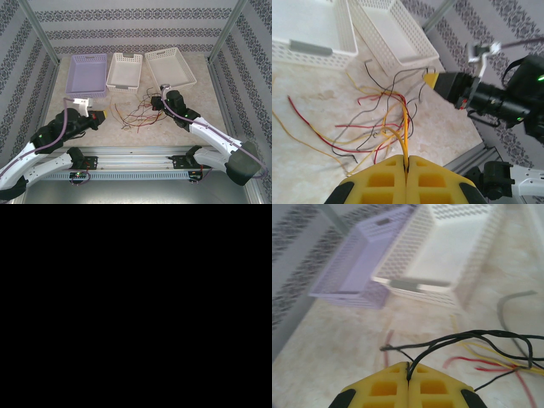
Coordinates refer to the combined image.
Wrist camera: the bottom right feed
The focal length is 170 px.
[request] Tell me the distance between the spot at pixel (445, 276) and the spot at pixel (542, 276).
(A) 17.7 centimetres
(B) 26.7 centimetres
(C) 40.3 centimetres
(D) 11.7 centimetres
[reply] A
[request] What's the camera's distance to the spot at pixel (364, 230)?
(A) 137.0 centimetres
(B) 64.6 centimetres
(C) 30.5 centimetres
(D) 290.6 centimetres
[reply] B
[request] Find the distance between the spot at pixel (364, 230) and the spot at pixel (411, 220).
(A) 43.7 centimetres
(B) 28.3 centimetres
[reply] B
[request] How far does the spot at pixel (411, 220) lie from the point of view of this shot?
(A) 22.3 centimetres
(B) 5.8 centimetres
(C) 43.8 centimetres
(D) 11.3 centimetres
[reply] C
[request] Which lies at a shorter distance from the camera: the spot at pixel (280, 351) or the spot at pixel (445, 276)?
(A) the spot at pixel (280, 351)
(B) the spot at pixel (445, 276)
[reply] B
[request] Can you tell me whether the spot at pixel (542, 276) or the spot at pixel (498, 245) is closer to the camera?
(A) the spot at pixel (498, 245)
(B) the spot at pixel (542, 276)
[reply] B
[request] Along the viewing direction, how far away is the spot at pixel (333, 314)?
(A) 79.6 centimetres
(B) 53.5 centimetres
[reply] B
